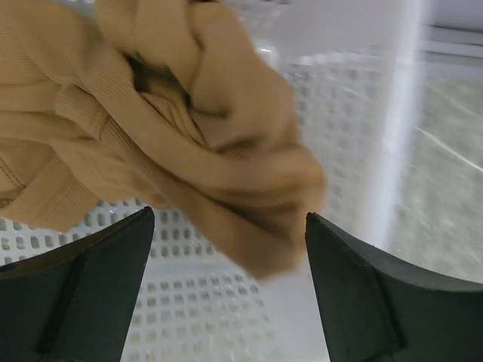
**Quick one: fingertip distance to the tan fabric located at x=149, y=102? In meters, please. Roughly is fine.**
I estimate 0.07 m.

